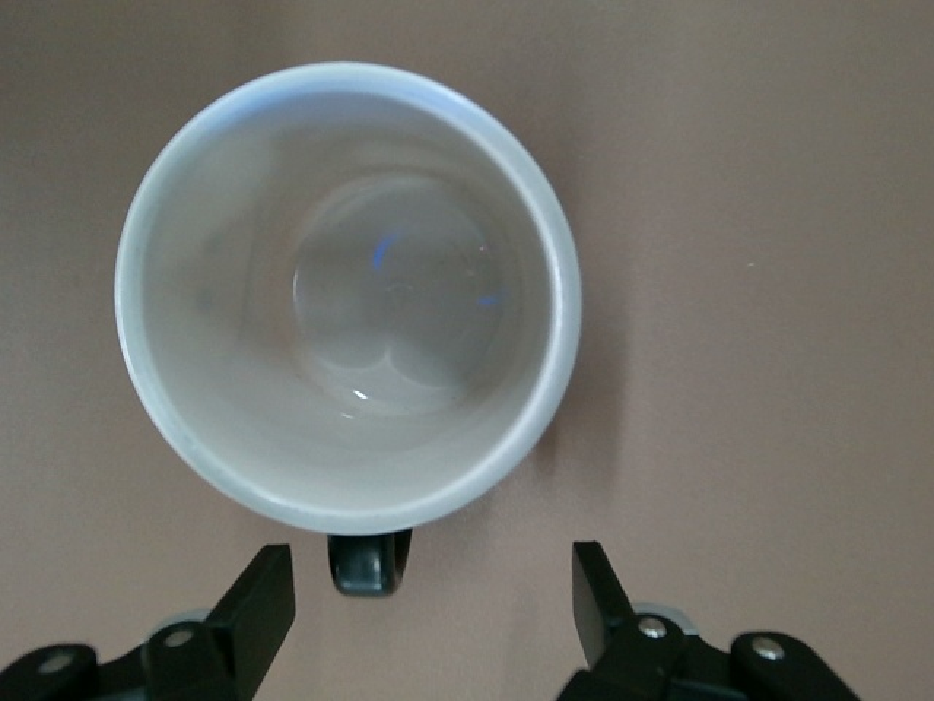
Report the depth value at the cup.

7.9 inches

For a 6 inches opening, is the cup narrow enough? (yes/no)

yes

